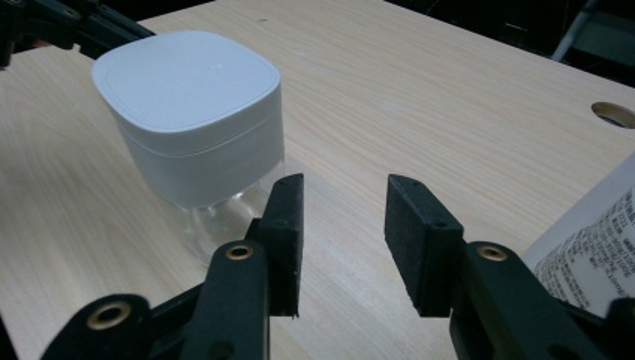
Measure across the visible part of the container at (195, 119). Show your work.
Actual size: about 7.2 cm
Edge pixels: (139, 166), (279, 95)
Size in pixels = sqrt((279 - 139)^2 + (166 - 95)^2) = 157 px
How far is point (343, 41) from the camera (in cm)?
44.1
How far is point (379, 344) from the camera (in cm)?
18.5
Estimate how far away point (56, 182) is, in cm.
25.1
